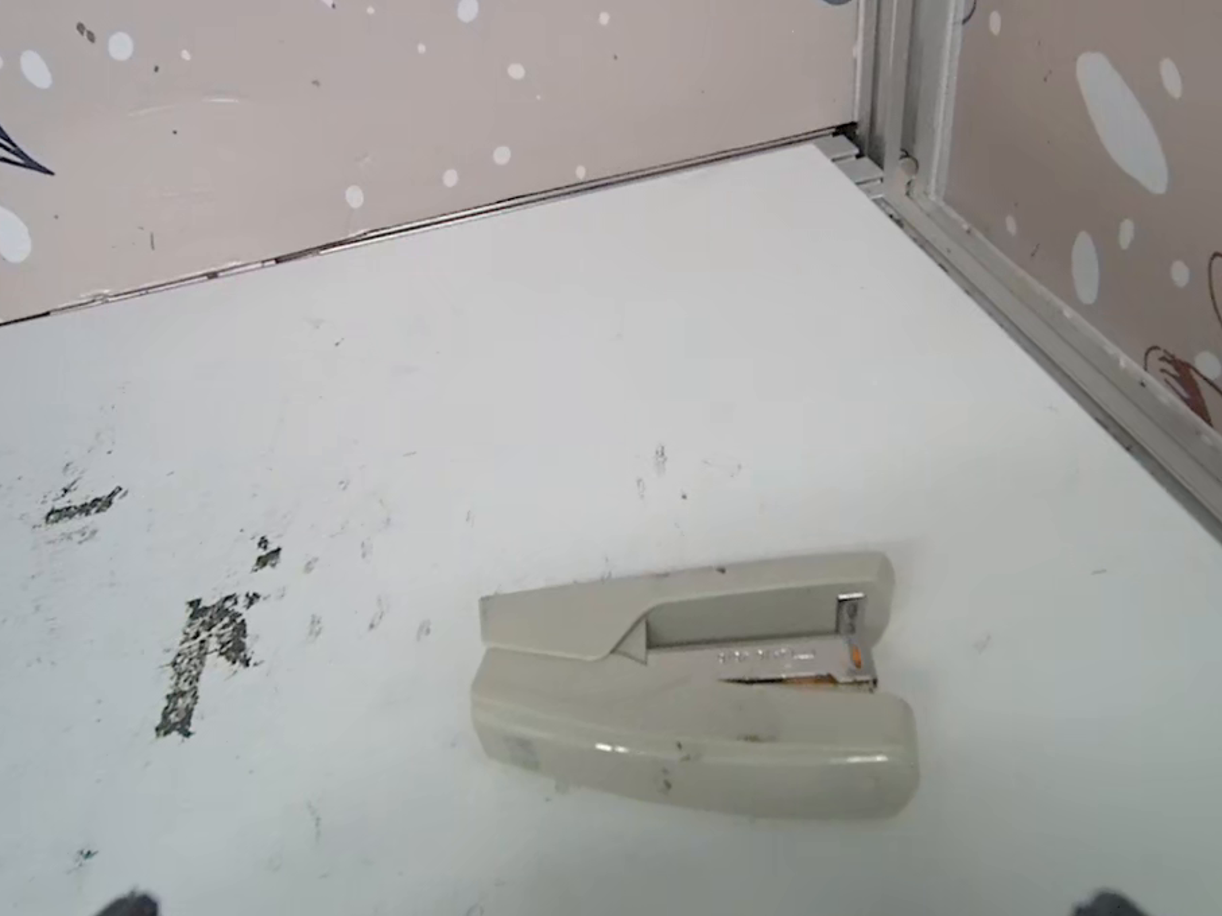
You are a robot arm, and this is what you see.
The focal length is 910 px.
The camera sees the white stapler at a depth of 20 cm.
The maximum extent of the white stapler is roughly 9 cm.
